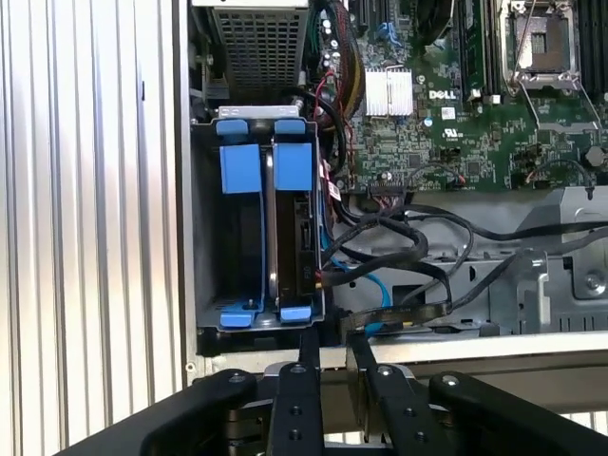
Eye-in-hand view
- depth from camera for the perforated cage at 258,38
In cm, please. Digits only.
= 22.8
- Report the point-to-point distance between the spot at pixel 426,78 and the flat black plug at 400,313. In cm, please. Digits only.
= 26.6
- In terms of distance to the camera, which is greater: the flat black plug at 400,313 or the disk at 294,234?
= disk
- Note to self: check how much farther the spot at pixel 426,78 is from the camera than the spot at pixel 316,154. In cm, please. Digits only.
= 14.5
